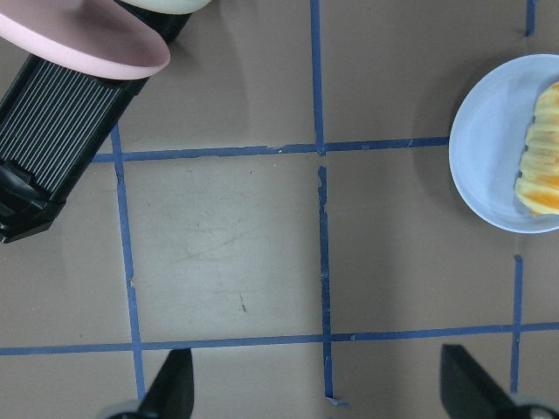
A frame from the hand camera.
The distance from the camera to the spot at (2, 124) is 45.3 centimeters.
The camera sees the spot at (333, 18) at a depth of 45.7 centimeters.
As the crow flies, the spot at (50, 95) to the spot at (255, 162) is 23.9 centimeters.
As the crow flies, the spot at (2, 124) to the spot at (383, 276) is 47.8 centimeters.
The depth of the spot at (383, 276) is 50.3 centimeters.
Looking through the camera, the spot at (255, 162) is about 48.1 centimeters away.
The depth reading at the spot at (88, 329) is 51.0 centimeters.
